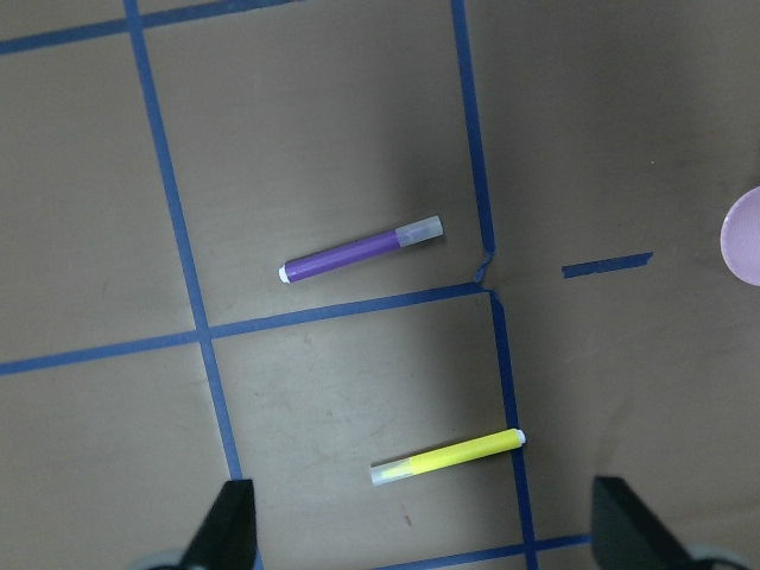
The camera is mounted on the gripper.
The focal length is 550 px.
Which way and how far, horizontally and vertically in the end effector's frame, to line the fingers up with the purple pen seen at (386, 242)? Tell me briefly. It's 1.0cm left and 6.4cm up in the gripper's frame.
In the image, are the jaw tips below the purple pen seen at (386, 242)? Yes.
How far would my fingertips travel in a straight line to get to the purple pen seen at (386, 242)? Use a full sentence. The separation between the fingertips and the purple pen seen at (386, 242) measures 28.5cm.
